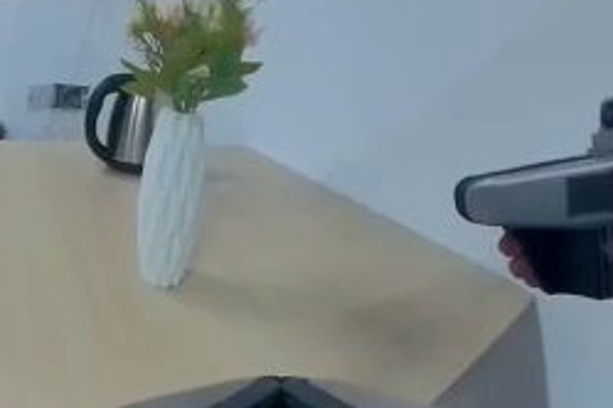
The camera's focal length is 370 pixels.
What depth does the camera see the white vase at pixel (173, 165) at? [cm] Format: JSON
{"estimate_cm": 37.2}

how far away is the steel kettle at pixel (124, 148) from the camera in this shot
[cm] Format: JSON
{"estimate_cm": 77.0}

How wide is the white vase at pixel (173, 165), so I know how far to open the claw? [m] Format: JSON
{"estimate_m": 0.066}

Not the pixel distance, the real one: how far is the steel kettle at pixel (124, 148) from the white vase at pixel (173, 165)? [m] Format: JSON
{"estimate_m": 0.462}

